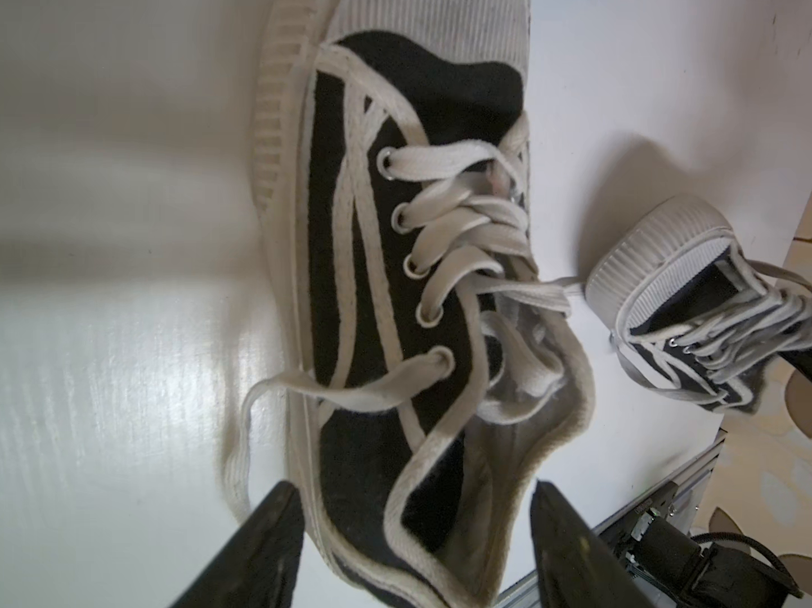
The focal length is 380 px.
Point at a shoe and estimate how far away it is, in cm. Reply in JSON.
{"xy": [694, 313], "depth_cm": 25.0}
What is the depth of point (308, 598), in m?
0.207
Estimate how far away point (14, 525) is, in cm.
12.0
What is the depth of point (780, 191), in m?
0.444
